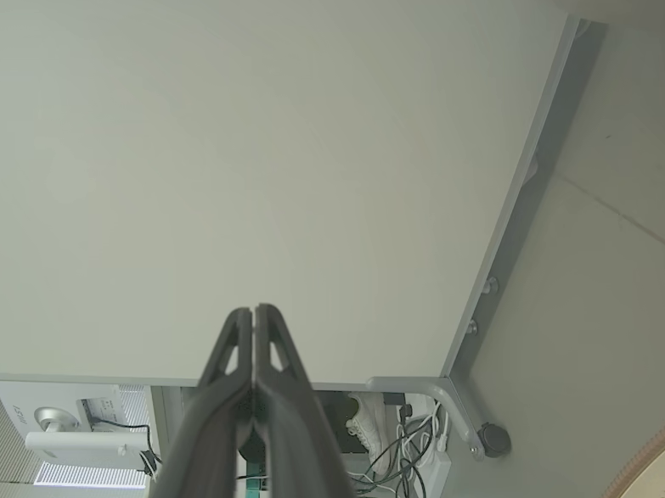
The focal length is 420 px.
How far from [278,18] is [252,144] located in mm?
177

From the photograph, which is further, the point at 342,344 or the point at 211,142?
the point at 342,344

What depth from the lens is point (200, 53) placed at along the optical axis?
0.558 metres

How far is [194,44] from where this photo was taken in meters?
0.551

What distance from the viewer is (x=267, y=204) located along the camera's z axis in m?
0.687

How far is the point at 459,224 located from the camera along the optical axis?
0.777 meters

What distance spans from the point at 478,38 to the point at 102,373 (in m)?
0.878

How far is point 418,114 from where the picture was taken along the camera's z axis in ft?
2.195

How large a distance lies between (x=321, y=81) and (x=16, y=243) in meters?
0.561

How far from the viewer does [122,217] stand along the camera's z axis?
2.096 feet

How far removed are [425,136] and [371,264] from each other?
236mm

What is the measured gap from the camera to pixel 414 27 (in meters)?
0.608

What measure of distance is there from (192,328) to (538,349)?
2.023ft

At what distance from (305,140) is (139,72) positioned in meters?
0.262

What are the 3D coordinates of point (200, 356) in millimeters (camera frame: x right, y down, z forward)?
(-263, 217, 806)

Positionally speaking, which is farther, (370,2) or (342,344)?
(342,344)

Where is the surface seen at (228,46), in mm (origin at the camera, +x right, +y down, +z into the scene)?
(-144, -283, 563)

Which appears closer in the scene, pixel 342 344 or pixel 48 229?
pixel 48 229

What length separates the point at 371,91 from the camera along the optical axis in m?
0.637

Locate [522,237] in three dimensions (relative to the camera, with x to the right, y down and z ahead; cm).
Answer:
(34.1, -2.0, 84.5)

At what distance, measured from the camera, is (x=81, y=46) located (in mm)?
513
